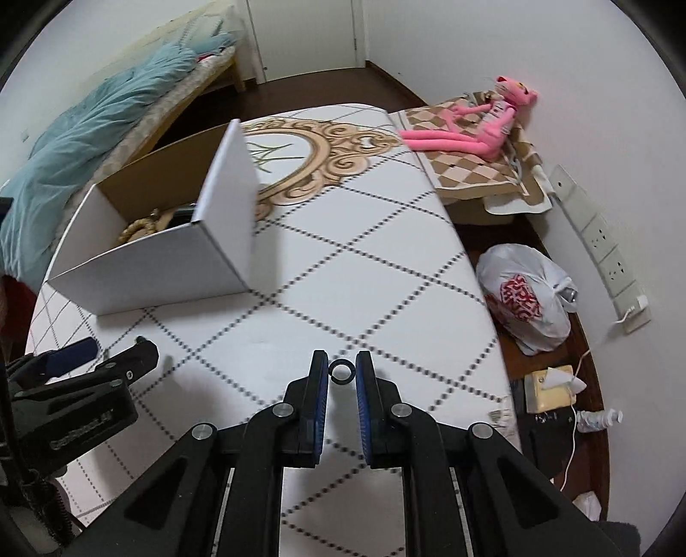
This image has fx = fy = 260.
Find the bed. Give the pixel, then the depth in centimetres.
column 180, row 99, 66.2 cm
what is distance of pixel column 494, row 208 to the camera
52.1 cm
